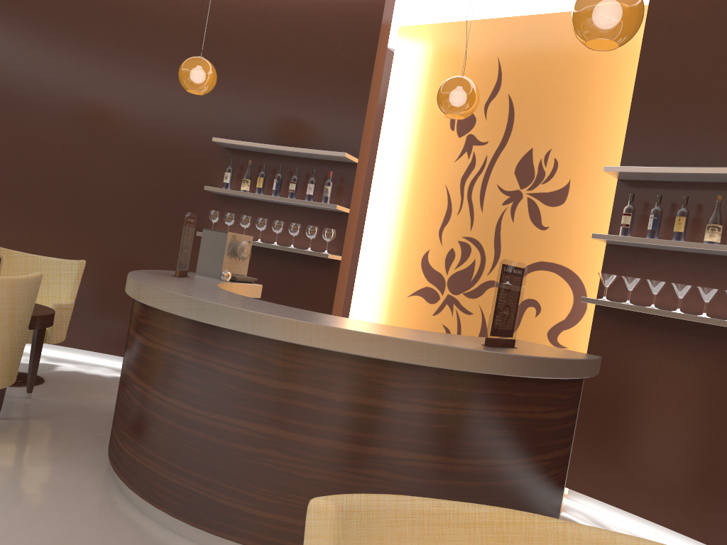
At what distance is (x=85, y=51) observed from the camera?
603 centimetres

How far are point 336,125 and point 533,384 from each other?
11.2ft

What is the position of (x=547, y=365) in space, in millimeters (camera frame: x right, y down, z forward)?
(849, 430, 2901)

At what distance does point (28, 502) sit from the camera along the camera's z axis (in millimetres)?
2973

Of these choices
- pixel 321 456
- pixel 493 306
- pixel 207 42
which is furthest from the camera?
pixel 207 42

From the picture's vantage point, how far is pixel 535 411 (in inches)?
117

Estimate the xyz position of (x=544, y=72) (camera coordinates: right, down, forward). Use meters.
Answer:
(1.57, -1.73, 5.45)

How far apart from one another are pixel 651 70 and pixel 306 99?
290 cm

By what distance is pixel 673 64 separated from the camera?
4.13 metres

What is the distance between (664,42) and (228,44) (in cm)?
377

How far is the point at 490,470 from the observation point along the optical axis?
2.85 metres

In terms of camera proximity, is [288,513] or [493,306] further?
[493,306]

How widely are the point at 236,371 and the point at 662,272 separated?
2.81 metres

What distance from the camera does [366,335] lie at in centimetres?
262

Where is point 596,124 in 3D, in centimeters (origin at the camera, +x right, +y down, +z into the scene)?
(191, -121, 516)

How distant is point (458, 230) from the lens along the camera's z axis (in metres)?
5.79

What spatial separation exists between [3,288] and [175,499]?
149 cm

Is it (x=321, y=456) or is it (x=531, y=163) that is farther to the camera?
(x=531, y=163)

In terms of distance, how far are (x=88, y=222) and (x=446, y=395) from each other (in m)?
4.60

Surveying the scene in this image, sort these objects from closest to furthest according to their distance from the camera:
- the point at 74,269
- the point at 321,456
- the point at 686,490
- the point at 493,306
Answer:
the point at 321,456 → the point at 493,306 → the point at 686,490 → the point at 74,269

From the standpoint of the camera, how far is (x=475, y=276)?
5653 mm

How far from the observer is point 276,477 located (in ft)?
8.88

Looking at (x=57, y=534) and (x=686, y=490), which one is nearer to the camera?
(x=57, y=534)
